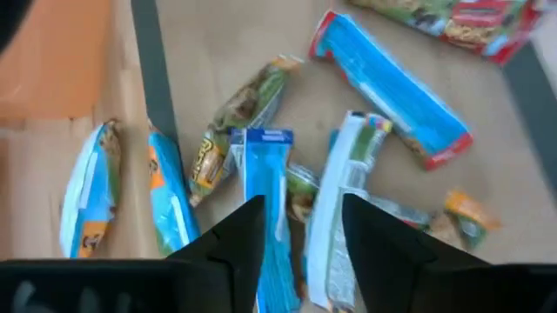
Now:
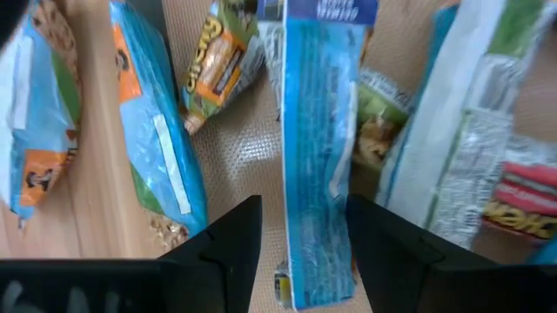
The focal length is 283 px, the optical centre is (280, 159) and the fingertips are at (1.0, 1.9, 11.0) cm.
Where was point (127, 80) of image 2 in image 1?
[156, 176]
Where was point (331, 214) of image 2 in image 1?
[276, 252]
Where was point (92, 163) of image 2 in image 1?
[124, 229]
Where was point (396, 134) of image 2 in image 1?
[312, 202]
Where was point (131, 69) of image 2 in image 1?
[159, 170]
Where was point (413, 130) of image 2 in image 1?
[318, 200]
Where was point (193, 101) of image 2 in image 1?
[195, 187]
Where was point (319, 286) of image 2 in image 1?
[274, 302]
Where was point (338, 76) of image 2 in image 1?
[273, 174]
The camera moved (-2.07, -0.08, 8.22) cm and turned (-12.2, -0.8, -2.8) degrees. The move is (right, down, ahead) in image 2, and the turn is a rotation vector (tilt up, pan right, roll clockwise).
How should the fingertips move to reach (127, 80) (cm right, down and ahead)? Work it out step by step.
Match in image 1: (156, 176)
Lens distortion: small
Corrected for the turn = (156, 176) rotated by (12.2, 0.8, 2.8) degrees = (160, 109)
Parallax in x = 160 - 127 = 33 px
Pixels from centre = 160 - 280 = -120 px
Depth = (focal length * move right - pixels from centre * move ahead) / parallax = (283 * (-2.07) - (-120) * 8.22) / 33 = (-585.81 - (-986.4)) / 33 = 400.59 / 33 = 12.1 cm
Right of the camera = (x - centre x) * depth / focal length = (127 - 280) * 12.1 / 283 = -6.5 cm
Down from the camera = (y - centre y) * depth / focal length = (80 - 159) * 12.1 / 283 = -3.4 cm
From the fingertips = (right, down, depth) - fingertips = (-6.5, -3.4, 12.1) - (1.0, 1.9, 11.0) = (-7.5, -5.3, 1.1) cm
Is that point where the fingertips would close? no
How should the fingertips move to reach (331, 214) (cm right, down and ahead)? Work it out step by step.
Match in image 1: (276, 252)
Lens distortion: small
Corrected for the turn = (276, 252) rotated by (12.2, 0.8, 2.8) degrees = (277, 189)
Parallax in x = 277 - 331 = -54 px
Pixels from centre = 277 - 280 = -3 px
Depth = (focal length * move right - pixels from centre * move ahead) / parallax = (283 * (-2.07) - (-3) * 8.22) / (-54) = (-585.81 - (-24.66)) / (-54) = -561.15 / (-54) = 10.4 cm
Right of the camera = (x - centre x) * depth / focal length = (331 - 280) * 10.4 / 283 = 1.9 cm
Down from the camera = (y - centre y) * depth / focal length = (214 - 159) * 10.4 / 283 = 2.0 cm
From the fingertips = (right, down, depth) - fingertips = (1.9, 2.0, 10.4) - (1.0, 1.9, 11.0) = (0.9, 0.1, -0.6) cm
Is that point where the fingertips would close? yes
